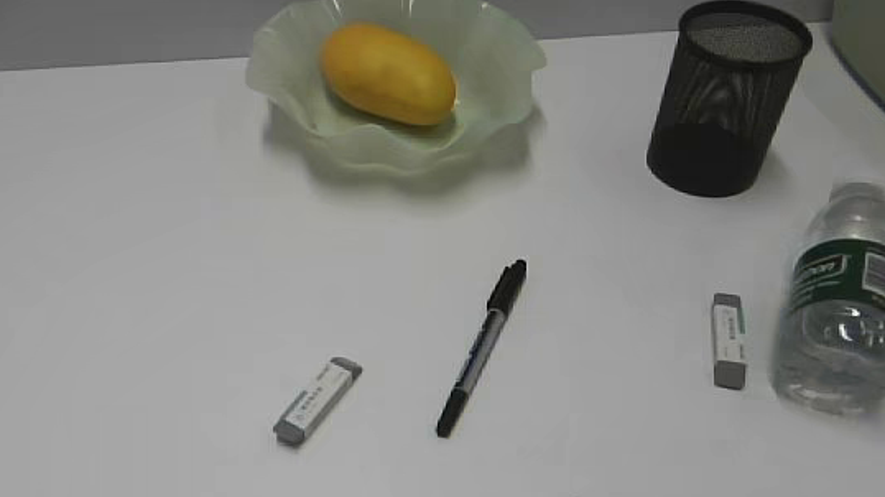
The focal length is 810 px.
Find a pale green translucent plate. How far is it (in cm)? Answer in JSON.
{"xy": [494, 56], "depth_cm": 61.6}
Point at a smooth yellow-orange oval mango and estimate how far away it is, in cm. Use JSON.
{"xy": [384, 73], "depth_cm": 57.3}
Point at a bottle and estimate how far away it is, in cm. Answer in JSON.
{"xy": [841, 338], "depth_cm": 40.7}
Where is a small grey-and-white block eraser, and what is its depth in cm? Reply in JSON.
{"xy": [727, 311], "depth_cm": 47.0}
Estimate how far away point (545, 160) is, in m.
0.586
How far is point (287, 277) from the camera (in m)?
0.502
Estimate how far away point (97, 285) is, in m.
0.496
